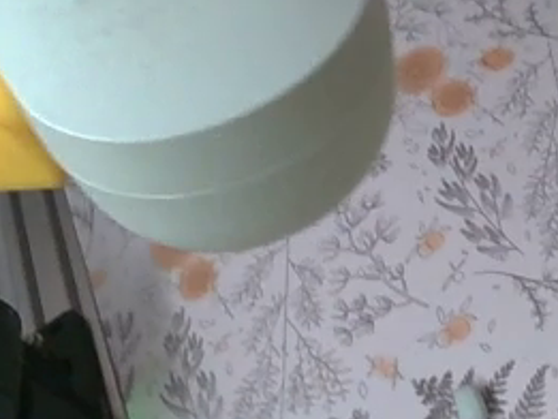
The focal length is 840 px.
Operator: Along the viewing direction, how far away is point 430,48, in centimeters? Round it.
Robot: 56 cm
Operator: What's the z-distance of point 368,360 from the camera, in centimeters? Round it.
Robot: 46 cm
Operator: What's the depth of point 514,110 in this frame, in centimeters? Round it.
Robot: 50 cm
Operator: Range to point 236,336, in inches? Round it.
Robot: 20 in
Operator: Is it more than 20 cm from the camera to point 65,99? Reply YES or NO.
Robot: NO
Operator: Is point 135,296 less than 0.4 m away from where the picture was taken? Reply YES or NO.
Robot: NO
